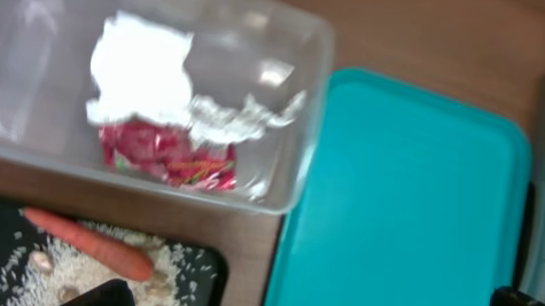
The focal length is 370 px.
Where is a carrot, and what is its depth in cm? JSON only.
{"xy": [123, 258], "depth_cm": 35.0}
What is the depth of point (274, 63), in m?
0.43
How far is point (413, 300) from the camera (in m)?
0.45
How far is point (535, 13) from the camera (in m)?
0.55
